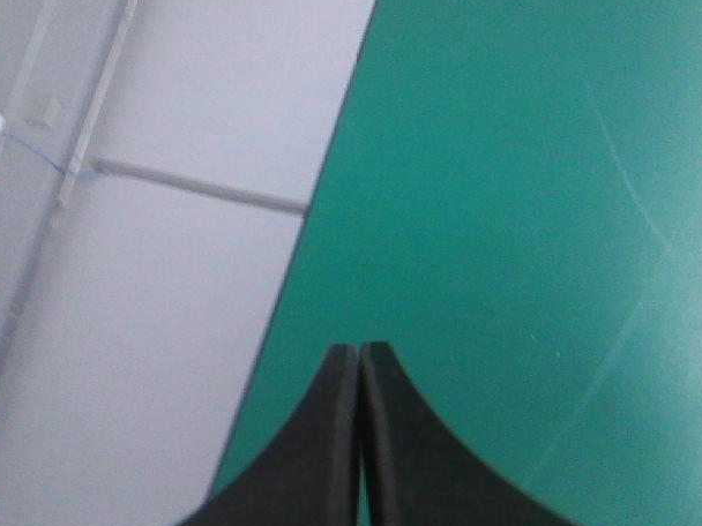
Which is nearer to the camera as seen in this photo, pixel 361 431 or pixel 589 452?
pixel 361 431

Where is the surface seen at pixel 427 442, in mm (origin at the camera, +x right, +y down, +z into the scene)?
(11, 25, 80)

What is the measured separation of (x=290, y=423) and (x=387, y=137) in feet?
0.816

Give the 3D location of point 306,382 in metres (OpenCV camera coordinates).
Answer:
(-0.024, 0.065, 0.315)

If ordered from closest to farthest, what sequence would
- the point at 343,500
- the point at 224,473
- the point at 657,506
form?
the point at 343,500 → the point at 657,506 → the point at 224,473

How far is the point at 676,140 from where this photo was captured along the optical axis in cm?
25.2

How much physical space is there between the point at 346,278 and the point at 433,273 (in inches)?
1.94

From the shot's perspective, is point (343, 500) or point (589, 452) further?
point (589, 452)

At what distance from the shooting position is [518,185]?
28.0 cm

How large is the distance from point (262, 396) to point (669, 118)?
0.813 feet

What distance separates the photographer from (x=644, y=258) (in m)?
0.251

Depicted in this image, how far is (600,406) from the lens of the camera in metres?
0.251

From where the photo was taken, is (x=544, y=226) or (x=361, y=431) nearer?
(x=361, y=431)

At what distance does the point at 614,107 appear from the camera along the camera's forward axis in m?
0.266

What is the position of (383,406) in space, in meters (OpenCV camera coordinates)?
(0.005, 0.023, 0.091)

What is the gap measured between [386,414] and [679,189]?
0.716 ft

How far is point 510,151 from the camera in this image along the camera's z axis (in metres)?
0.284

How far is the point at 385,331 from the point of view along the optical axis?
0.981 ft

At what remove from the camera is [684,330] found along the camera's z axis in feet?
0.791

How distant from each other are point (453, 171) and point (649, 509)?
172 millimetres

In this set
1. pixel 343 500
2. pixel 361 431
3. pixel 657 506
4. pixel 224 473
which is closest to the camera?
pixel 343 500

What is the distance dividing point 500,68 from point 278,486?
272 mm

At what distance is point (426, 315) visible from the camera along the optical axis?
0.952 feet
